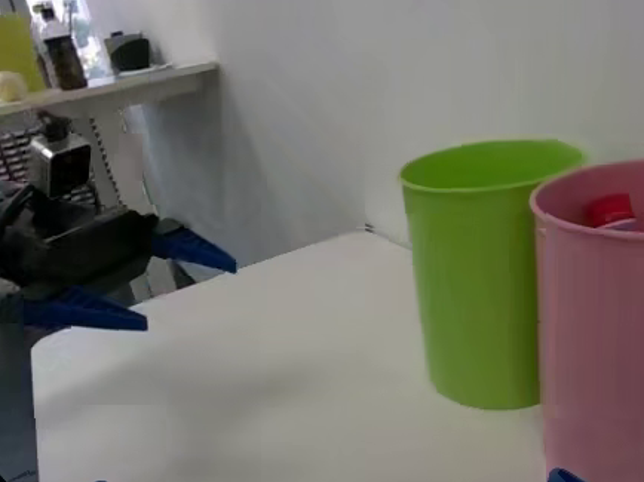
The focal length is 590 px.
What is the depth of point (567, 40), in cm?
59.4
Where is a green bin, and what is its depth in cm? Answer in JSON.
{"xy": [480, 278], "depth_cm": 49.0}
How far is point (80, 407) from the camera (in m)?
0.702
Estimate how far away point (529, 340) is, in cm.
51.9
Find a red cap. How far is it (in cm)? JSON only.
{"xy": [610, 209], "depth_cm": 44.5}
